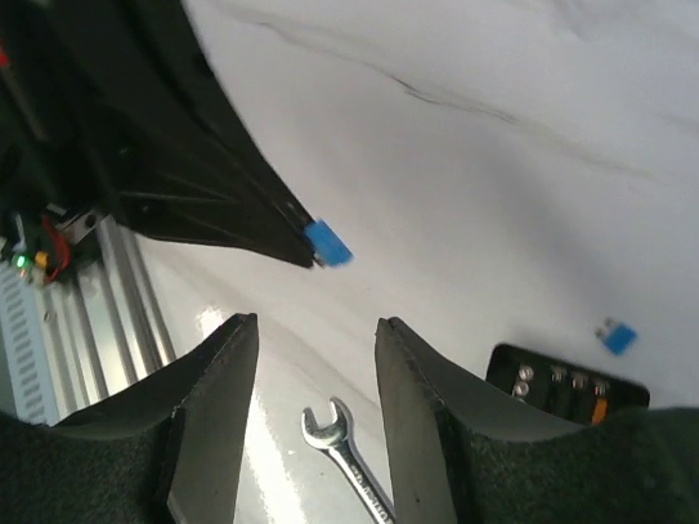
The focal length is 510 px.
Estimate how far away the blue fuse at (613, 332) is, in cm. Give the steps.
True span ~ 1.9 cm
Endpoints: (605, 324), (627, 346)
Span in pixels = sqrt((627 - 605)**2 + (346 - 324)**2) = 31 px
Depth = focal length * true span / span in pixels = 510 * 1.9 / 31 = 31.3 cm
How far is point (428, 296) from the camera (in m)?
0.365
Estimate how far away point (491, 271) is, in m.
0.358
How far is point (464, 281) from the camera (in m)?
0.361
